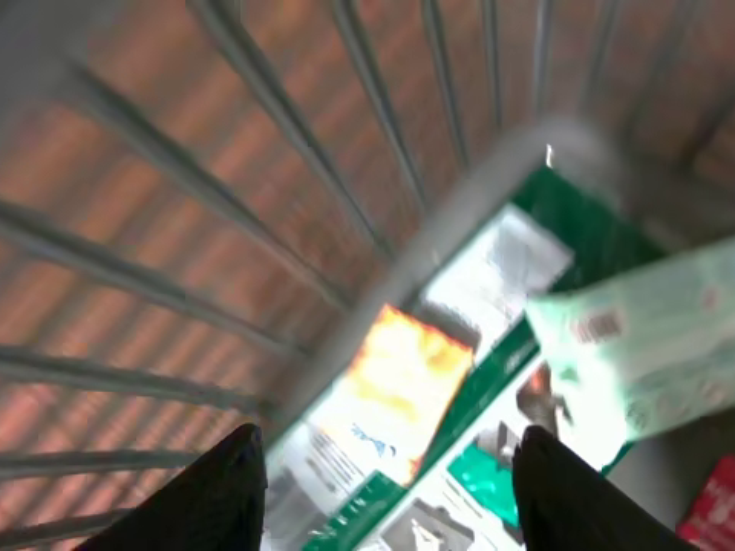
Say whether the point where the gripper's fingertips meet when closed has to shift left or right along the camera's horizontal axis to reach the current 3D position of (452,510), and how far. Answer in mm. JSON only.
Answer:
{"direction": "right", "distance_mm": 41}

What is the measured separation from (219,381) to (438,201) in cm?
15.6

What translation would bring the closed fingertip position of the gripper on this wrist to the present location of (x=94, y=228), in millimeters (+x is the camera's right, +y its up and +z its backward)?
(-77, 46, -42)

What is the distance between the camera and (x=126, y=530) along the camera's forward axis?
59 mm

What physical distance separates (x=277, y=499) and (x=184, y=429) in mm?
75

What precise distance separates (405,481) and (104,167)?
0.681ft

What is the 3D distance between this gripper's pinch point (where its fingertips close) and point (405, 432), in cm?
15.5

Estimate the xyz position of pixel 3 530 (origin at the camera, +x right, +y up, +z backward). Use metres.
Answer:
(-0.128, -0.090, -0.178)

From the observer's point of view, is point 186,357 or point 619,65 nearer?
point 186,357

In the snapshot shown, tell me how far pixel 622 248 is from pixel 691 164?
59mm

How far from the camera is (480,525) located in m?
0.247

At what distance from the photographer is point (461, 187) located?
0.299m

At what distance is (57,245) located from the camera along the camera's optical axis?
0.132 metres

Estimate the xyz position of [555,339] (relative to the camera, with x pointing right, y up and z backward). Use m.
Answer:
(0.098, -0.033, -0.255)

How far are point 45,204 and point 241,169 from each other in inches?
2.29

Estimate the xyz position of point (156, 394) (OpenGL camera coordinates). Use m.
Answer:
(-0.084, -0.047, -0.200)

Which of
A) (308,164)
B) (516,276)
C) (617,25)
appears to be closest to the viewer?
(308,164)

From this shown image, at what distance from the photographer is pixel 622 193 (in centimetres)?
28.4

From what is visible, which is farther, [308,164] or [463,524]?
[463,524]

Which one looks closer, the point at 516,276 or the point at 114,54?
the point at 114,54

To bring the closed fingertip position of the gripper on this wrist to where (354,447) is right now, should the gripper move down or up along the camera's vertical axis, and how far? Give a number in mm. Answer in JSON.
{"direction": "down", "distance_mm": 56}

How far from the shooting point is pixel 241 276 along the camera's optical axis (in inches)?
7.77

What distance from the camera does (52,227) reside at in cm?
12.8

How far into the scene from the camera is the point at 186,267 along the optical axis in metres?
0.171

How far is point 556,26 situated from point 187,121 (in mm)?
193

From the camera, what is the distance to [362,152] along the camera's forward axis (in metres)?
0.210

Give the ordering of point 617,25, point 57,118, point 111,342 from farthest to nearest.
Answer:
1. point 617,25
2. point 111,342
3. point 57,118
